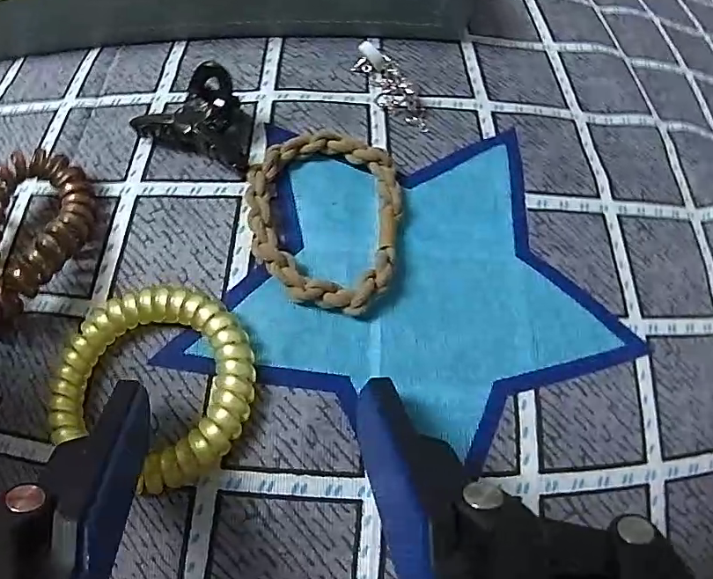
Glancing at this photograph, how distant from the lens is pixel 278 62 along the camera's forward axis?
0.192 metres

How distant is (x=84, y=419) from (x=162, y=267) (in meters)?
0.049

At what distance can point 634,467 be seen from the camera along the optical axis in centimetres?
12.8

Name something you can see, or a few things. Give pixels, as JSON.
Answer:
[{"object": "yellow coil tie", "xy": [158, 370]}]

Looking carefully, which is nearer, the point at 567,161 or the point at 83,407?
the point at 83,407

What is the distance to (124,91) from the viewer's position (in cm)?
18.2

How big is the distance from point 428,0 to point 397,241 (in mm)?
102

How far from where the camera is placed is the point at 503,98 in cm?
19.0

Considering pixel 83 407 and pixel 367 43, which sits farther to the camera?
pixel 367 43

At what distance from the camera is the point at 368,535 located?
118 mm

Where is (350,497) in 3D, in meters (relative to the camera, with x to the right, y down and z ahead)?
(0.000, 0.049, 0.122)

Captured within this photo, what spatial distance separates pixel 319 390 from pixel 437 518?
6.2 centimetres

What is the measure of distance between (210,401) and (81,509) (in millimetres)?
60

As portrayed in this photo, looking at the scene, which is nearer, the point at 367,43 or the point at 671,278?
the point at 671,278

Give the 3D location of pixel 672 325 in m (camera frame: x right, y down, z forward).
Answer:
(0.100, 0.012, 0.149)

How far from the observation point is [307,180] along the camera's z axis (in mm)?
164

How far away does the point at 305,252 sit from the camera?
15.2 centimetres

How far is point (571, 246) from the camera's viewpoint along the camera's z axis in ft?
0.525
